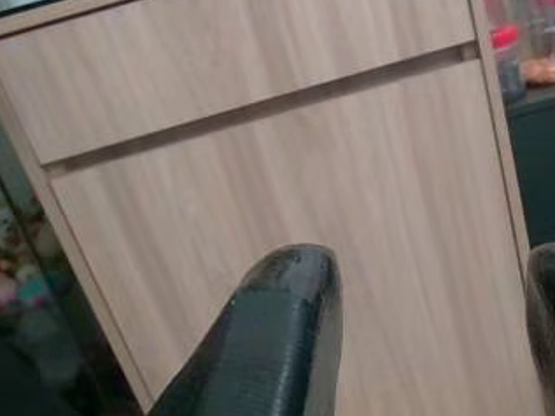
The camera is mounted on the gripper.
Prompt: please estimate depth for pixel (494,310)
(in millimeters) A rough figure will do.
Response: 983

Prompt: Quick one: depth of pixel (216,228) (millimeters)? A rough figure will do.
Response: 935

Prompt: Is it pixel (168,119) or pixel (482,415) that's closer to the camera?
Response: pixel (168,119)

Prompt: What is the distance between the camera and pixel (98,105) (millimeters)? A rough figure will do.
Response: 882

Prompt: Straight-line distance, pixel (98,105) to pixel (63,53) (millimeters)? A rough figure will do.
Response: 70

Prompt: how far is pixel (482,415) from pixel (494,310) in real life
(in millimeters) A rough figure will do.
Response: 185

Prompt: Depth of pixel (63,53) from the viewer (millimeters)? A rough figure will do.
Response: 861

